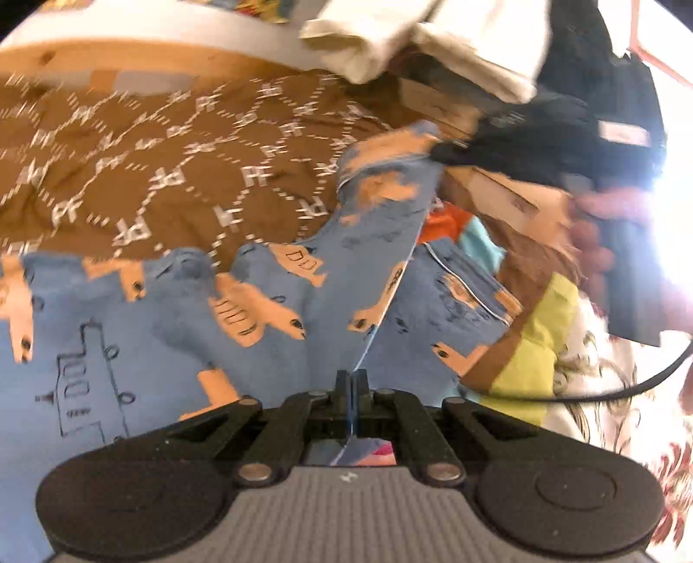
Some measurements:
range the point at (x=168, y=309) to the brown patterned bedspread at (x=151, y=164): 0.173 m
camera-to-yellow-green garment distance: 0.287 m
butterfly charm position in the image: Not visible
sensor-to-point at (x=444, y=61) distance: 0.371 m
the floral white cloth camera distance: 0.254 m
